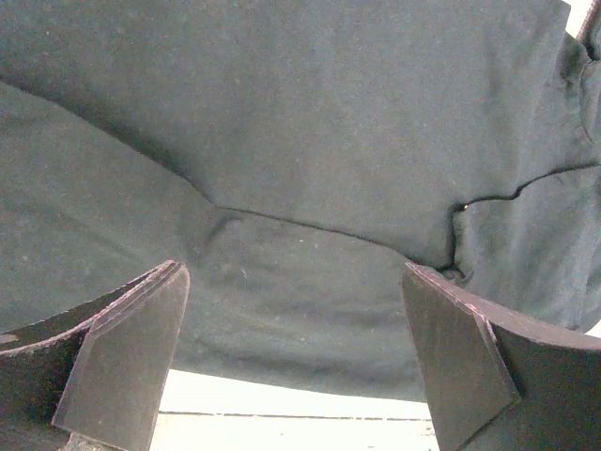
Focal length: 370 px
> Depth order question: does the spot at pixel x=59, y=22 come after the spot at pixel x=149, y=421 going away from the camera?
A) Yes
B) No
A)
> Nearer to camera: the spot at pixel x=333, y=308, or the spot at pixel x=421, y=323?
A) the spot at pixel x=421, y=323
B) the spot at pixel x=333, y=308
A)
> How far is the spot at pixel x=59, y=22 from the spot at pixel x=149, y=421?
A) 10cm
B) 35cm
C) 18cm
C)
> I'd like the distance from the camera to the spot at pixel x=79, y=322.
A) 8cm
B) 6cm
A)
